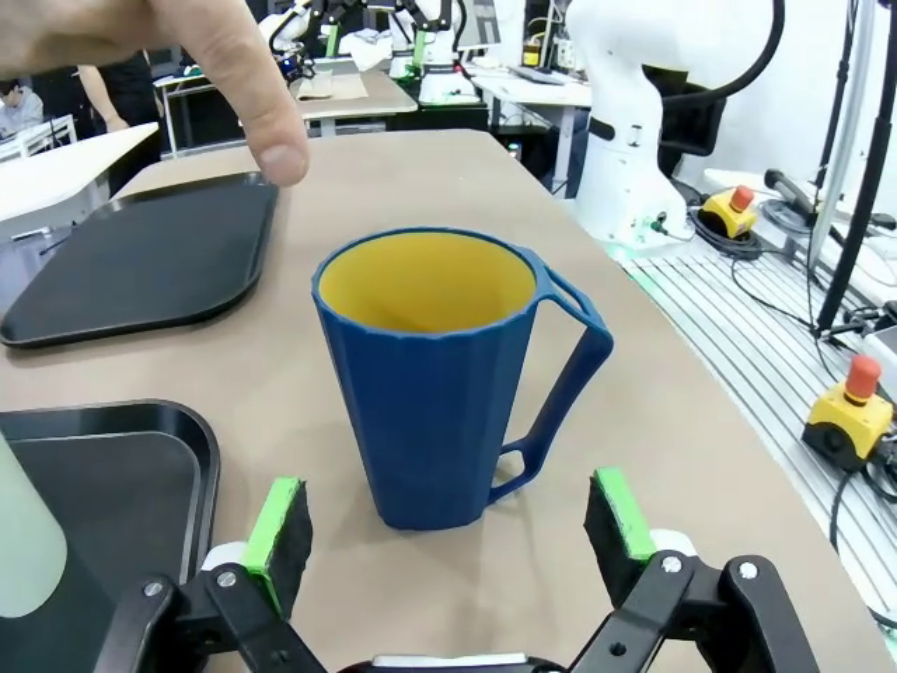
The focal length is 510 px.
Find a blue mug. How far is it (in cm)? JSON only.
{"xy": [428, 309], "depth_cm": 21.9}
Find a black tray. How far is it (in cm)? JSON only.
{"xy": [163, 258], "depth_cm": 42.8}
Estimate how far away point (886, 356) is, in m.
0.470
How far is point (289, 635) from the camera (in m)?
0.074
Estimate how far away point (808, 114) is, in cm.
183.1
